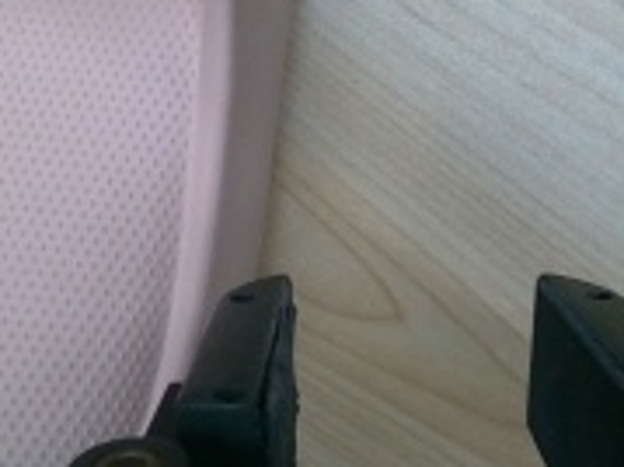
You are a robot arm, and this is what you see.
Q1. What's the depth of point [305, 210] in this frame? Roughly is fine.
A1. roughly 16cm

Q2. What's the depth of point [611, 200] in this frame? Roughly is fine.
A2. roughly 16cm

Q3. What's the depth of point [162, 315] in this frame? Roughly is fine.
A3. roughly 13cm

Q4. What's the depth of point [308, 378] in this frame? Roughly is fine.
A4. roughly 15cm

